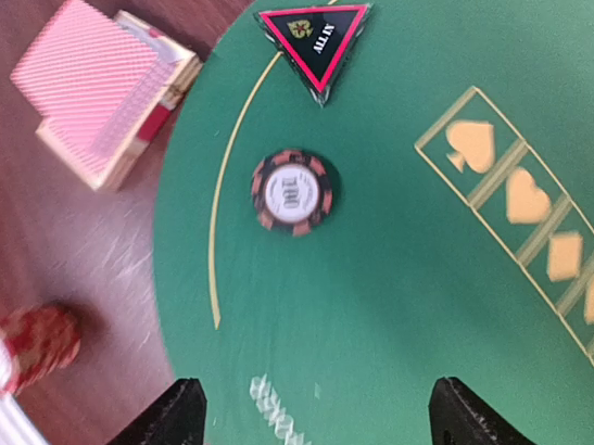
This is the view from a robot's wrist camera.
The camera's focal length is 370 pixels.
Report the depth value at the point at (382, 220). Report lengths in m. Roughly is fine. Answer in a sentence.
The point at (382, 220) lies at roughly 0.19 meters from the camera.
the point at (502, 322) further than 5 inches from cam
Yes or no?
Yes.
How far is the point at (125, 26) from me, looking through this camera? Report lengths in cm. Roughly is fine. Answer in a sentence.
The camera sees the point at (125, 26) at a depth of 18 centimeters.
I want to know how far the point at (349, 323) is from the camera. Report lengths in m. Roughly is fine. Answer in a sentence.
Looking through the camera, the point at (349, 323) is about 0.19 meters away.
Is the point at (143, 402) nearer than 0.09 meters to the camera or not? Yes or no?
No.
